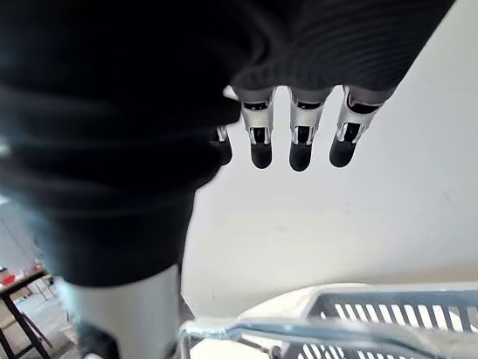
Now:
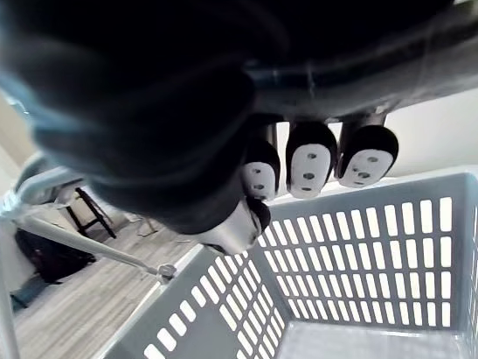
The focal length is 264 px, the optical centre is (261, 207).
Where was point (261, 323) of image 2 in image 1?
out of view
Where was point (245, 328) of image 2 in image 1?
out of view
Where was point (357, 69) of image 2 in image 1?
moved
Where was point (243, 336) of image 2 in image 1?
out of view
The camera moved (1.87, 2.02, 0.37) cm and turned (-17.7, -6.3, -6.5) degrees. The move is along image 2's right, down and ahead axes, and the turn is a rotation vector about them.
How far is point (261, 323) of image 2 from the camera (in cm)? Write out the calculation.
Same point in image 1: out of view, so can't triangulate
Depth ≈ 34.3 cm
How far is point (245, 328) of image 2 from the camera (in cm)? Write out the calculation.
Same point in image 1: out of view, so can't triangulate
Depth ≈ 31.9 cm
